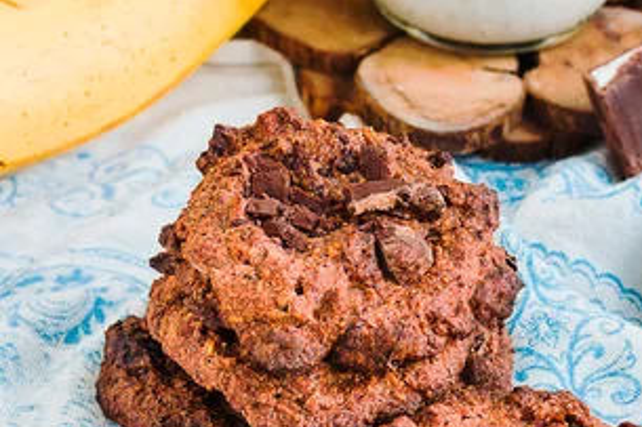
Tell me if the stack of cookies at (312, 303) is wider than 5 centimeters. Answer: Yes.
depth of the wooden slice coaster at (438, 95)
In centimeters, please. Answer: The wooden slice coaster at (438, 95) is at a depth of 61.7 centimeters.
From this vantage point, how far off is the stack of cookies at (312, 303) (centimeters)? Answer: The stack of cookies at (312, 303) appears at a camera distance of 48.1 centimeters.
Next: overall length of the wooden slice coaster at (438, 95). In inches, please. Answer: The overall length of the wooden slice coaster at (438, 95) works out to 1.7 inches.
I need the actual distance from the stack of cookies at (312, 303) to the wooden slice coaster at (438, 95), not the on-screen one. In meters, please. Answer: The direct distance between the stack of cookies at (312, 303) and the wooden slice coaster at (438, 95) works out to 0.146 meters.
